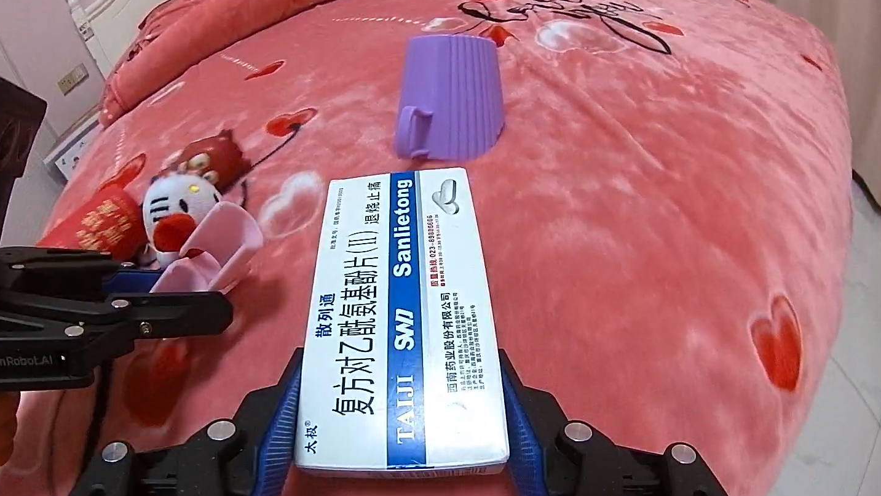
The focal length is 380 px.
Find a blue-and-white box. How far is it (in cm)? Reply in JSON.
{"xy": [401, 380], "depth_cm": 9.8}
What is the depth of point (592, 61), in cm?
25.7
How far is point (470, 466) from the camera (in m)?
0.08
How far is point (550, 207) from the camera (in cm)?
16.3
